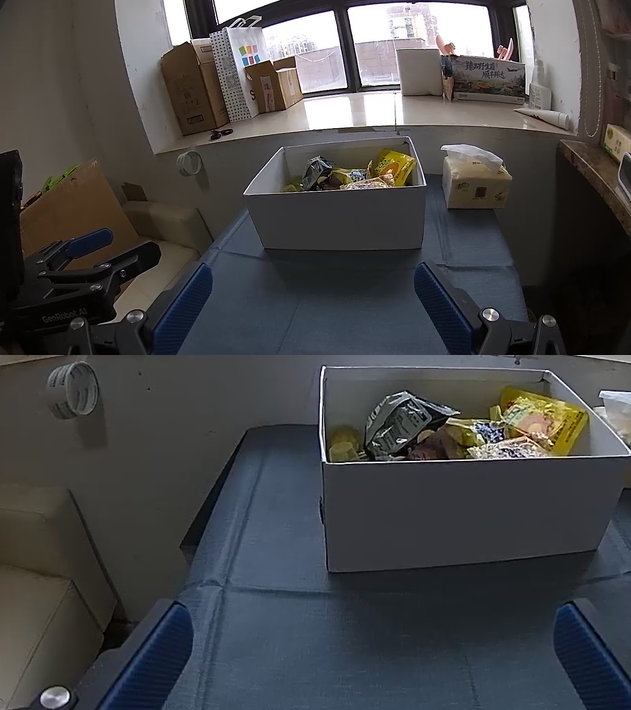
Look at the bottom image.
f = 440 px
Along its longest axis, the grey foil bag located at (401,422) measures 87 millimeters.
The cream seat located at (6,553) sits 653 millimeters from the camera.
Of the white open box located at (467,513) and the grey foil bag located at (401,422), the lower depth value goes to the white open box.
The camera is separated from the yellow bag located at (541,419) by 476 millimeters.
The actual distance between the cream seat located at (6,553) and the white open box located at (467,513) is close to 889 millimeters.
